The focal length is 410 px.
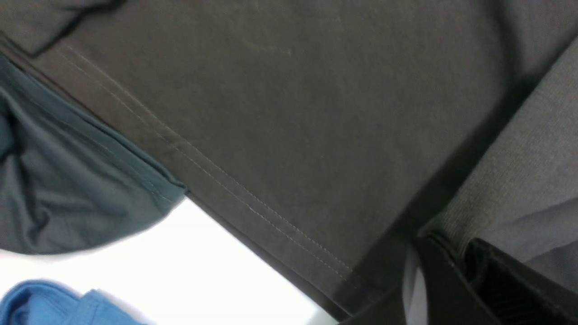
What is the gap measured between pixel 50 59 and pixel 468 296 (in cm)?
24.2

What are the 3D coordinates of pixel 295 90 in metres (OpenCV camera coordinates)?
(0.003, -0.042, 0.223)

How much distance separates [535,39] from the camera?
20.6 centimetres

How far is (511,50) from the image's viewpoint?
208 millimetres

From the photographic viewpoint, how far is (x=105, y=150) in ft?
0.77

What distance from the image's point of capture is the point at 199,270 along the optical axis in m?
0.24

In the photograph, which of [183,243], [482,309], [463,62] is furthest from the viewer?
[183,243]

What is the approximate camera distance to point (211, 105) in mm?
229

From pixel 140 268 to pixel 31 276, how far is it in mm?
72

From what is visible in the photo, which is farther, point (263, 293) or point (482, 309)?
point (263, 293)

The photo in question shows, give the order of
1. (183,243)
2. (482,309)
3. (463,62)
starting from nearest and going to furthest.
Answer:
1. (482,309)
2. (463,62)
3. (183,243)

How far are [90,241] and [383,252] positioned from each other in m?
0.17

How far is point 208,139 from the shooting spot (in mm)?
232

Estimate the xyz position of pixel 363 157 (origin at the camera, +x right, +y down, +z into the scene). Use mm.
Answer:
(40, -6, 224)

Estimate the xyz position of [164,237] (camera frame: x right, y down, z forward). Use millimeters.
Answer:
(-75, 42, 244)

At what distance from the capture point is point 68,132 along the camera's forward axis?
234 millimetres

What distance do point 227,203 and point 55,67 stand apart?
12.3cm

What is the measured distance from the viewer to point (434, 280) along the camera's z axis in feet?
0.31

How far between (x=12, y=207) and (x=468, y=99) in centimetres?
26.2

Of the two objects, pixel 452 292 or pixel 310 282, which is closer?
pixel 452 292

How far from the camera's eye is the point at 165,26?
8.89 inches

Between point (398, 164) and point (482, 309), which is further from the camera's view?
point (398, 164)

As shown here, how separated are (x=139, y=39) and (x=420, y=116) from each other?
0.16 meters
